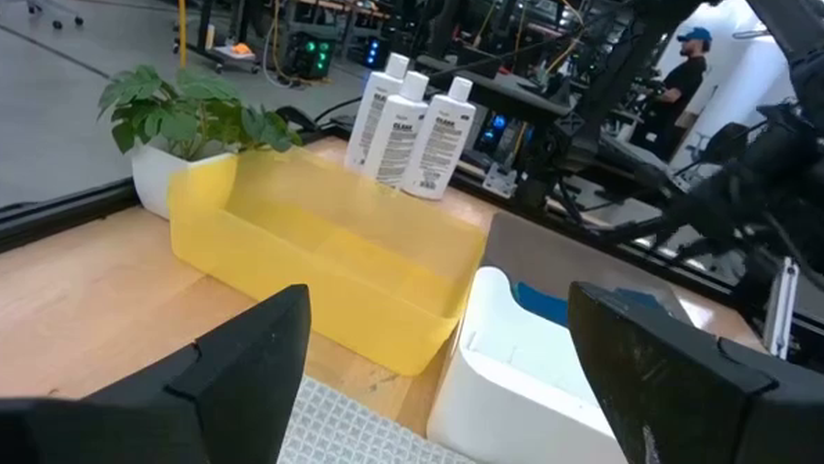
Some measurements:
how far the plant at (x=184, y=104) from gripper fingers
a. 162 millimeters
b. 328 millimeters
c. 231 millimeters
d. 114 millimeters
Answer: b.
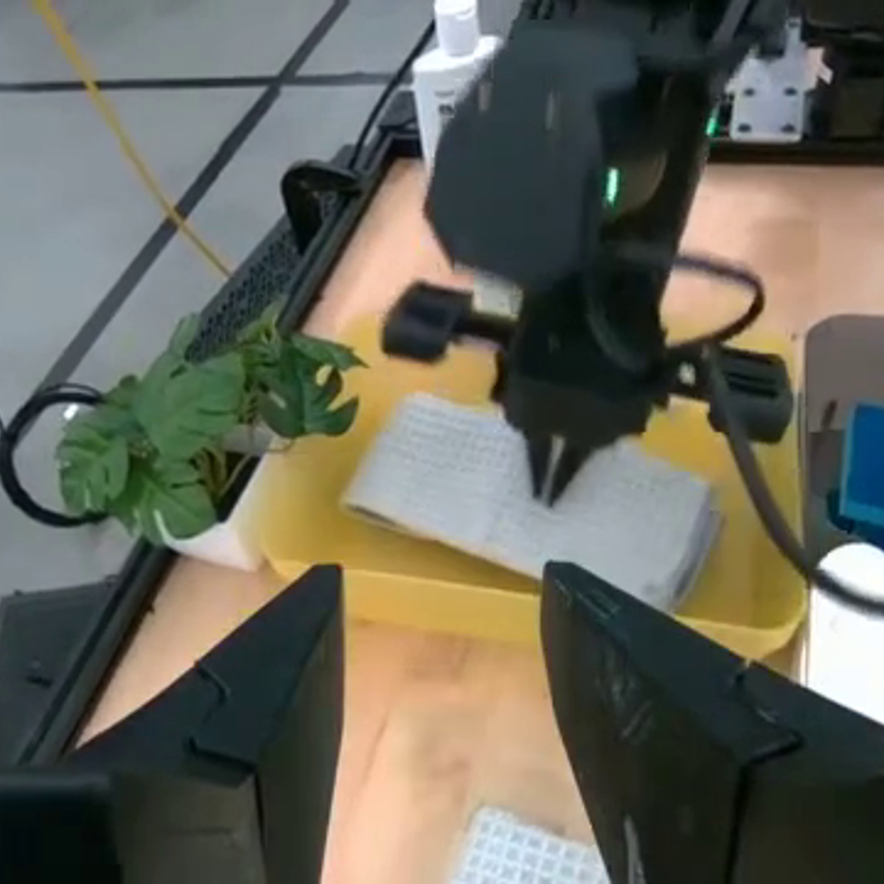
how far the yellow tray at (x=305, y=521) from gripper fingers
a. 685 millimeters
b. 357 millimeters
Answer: b.
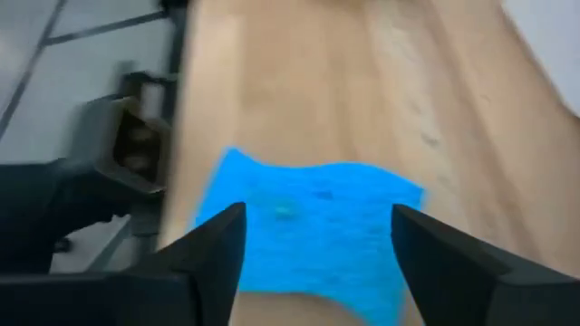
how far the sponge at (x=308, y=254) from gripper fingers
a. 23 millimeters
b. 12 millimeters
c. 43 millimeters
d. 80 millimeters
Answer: c.
